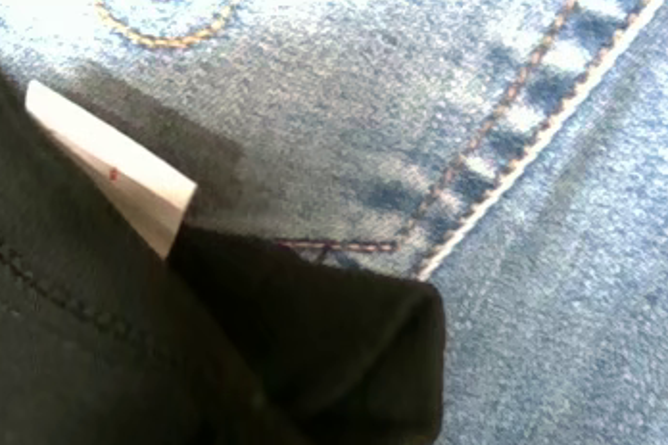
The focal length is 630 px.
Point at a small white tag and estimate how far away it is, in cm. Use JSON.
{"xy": [148, 188], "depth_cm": 8.8}
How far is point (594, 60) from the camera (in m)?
0.09
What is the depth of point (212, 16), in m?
0.09
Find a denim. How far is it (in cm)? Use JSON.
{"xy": [665, 279], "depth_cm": 8.7}
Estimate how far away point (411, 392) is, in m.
0.09
